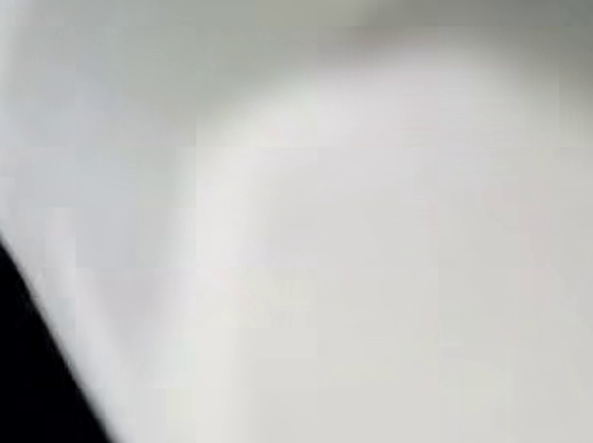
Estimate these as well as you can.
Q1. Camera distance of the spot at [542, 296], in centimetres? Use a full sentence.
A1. From the lens, the spot at [542, 296] is about 8.0 centimetres away.

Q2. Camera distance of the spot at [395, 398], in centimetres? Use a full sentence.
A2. From the lens, the spot at [395, 398] is about 8.5 centimetres away.

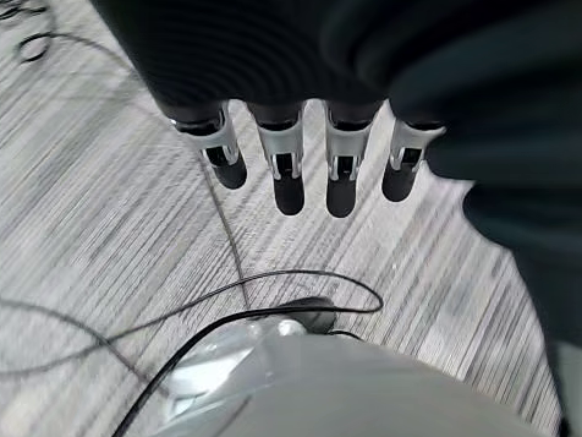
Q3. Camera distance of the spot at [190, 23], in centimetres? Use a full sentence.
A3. From the lens, the spot at [190, 23] is about 7.2 centimetres away.

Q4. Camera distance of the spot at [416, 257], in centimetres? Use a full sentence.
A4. From the lens, the spot at [416, 257] is about 58.5 centimetres away.

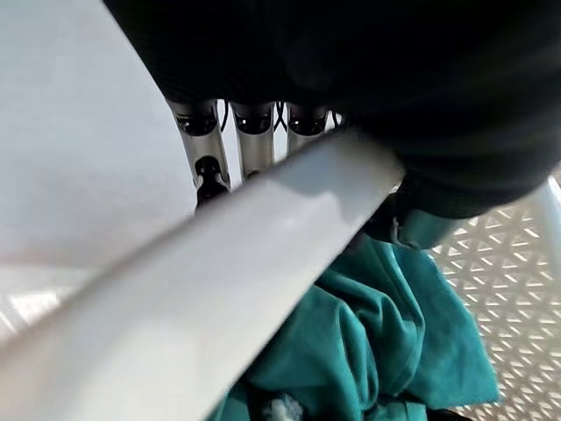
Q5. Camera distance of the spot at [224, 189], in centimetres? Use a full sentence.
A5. From the lens, the spot at [224, 189] is about 14.3 centimetres away.

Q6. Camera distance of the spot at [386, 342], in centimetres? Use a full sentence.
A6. From the lens, the spot at [386, 342] is about 13.9 centimetres away.

